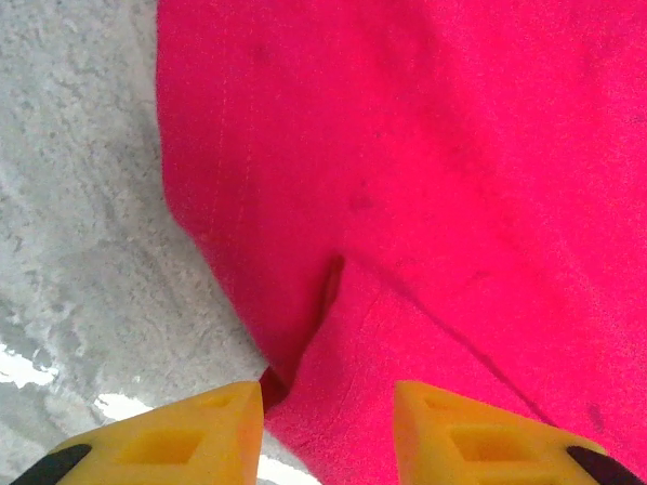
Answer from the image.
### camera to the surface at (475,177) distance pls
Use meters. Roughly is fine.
0.14 m

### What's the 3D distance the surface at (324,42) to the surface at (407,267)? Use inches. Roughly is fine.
3 in

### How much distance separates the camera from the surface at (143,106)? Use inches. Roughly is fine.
4 in

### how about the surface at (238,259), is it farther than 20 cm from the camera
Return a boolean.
false

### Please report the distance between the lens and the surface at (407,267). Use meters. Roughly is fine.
0.14 m

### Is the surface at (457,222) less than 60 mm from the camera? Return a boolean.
false

